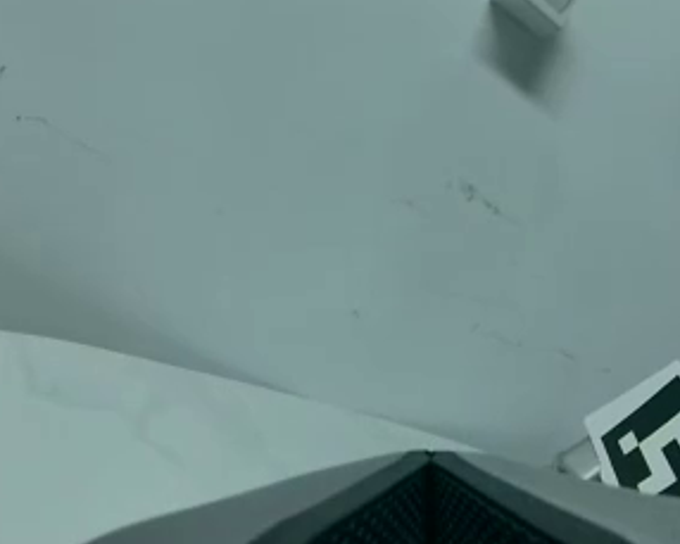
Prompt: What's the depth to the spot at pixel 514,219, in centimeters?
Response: roughly 38.8 centimeters

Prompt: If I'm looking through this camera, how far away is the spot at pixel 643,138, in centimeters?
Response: roughly 37.2 centimeters

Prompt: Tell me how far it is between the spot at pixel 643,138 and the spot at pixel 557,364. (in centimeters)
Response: roughly 35.8 centimeters

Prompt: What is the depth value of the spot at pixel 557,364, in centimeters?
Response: roughly 44.9 centimeters

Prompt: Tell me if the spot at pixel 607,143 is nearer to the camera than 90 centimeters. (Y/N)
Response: Y

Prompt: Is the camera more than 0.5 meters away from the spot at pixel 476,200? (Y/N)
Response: N

